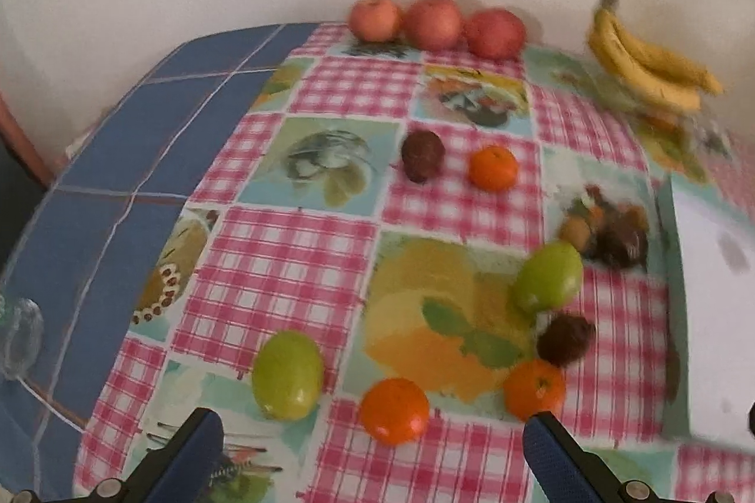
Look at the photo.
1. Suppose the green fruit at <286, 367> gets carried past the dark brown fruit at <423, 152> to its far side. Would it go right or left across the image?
right
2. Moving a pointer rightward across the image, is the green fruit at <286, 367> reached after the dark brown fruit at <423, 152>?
no
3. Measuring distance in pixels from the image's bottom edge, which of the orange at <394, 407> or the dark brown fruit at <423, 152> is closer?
the orange
